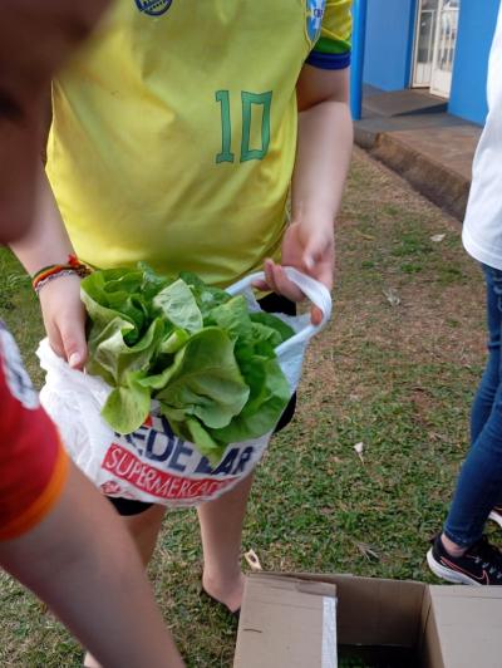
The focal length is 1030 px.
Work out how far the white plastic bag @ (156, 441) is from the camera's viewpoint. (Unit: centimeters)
Somewhere near 116.7cm.
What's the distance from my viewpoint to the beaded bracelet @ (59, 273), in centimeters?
Roughly 115.7cm.
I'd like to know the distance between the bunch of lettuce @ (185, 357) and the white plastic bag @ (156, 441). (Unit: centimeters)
approx 10.5cm
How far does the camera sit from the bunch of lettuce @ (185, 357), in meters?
I'd estimate 1.142m.
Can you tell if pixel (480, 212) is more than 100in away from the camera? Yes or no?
no
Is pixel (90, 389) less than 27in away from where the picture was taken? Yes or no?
no
